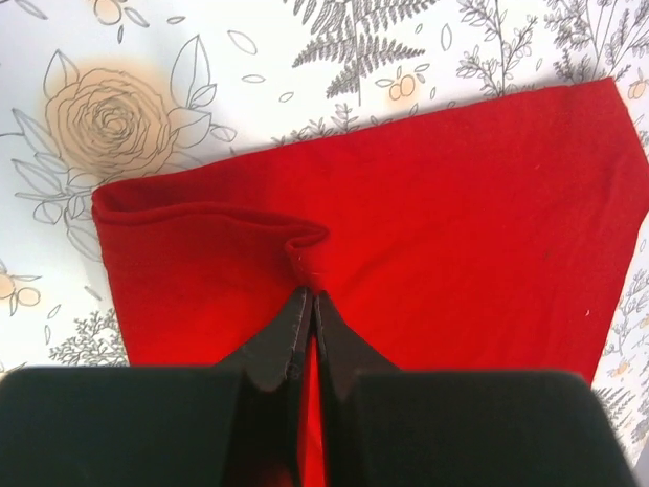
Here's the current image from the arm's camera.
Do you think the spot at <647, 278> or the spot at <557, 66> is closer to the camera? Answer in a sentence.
The spot at <557, 66> is nearer.

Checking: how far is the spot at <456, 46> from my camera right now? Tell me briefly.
7.4 inches or so.

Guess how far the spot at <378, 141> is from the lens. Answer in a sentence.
That's 7.5 inches.

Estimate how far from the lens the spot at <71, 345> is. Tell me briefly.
Close to 6.9 inches.

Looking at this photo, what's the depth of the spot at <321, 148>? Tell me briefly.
7.1 inches.

